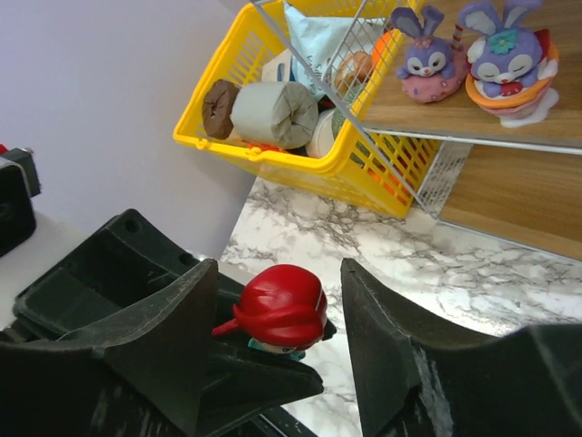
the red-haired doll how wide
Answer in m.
0.034

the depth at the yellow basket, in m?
0.466

